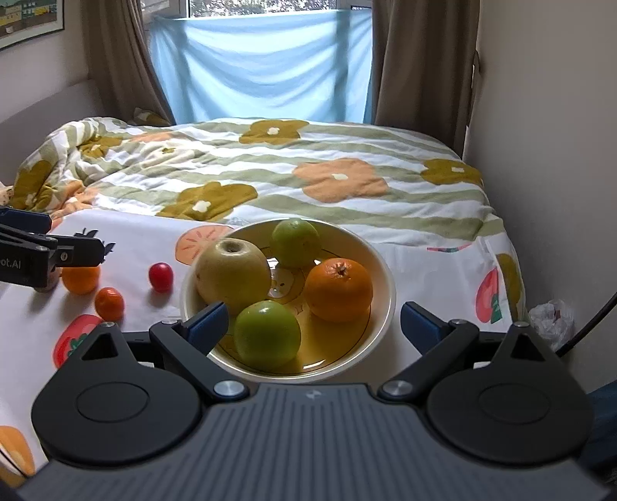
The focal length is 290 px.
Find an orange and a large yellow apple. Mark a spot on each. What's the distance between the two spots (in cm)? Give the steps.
Orange: at (339, 290), depth ≈ 23.5 cm
Large yellow apple: at (232, 276), depth ≈ 23.6 cm
Gap in the image plane ≈ 9.1 cm
Depth gap = 23.6 − 23.5 = 0.1 cm
Distance = √(gap in the image plane² + depth gap²) = √(9.1² + 0.1²) = 9.1 cm
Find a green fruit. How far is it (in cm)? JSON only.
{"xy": [296, 237], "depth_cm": 29.4}
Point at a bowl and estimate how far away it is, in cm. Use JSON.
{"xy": [386, 281], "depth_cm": 26.3}
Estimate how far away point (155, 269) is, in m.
0.28
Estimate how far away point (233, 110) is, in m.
1.52
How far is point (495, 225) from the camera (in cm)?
63.2
